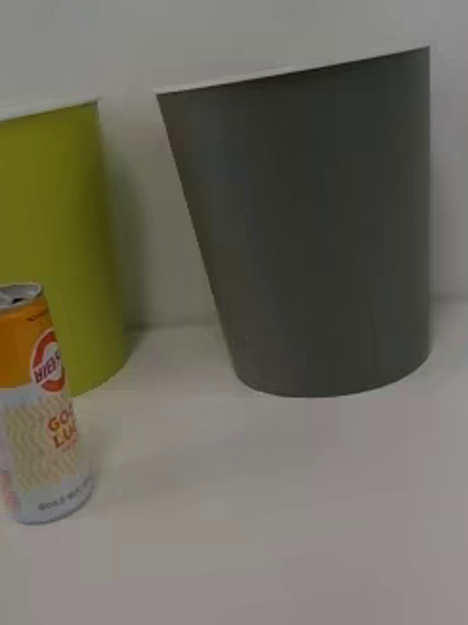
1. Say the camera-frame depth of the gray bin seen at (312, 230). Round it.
Approx. 0.49 m.
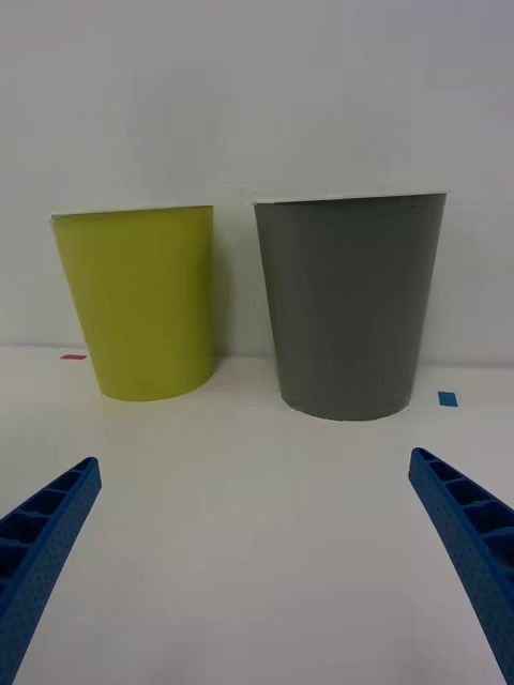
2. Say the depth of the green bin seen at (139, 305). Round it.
Approx. 0.47 m.
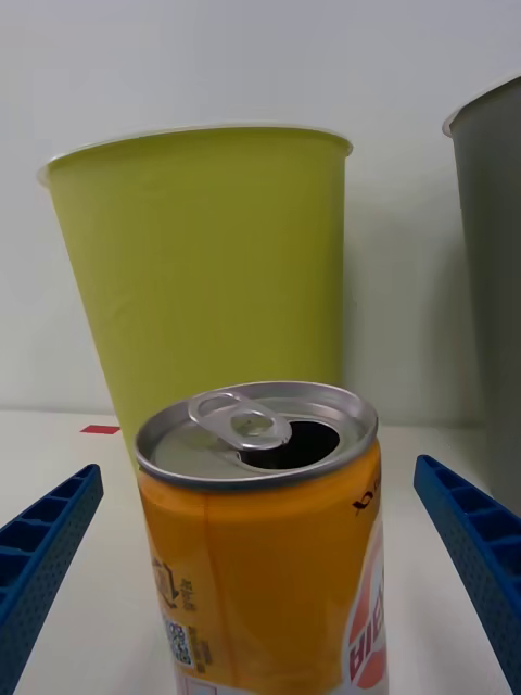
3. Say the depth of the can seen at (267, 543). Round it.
Approx. 0.07 m.
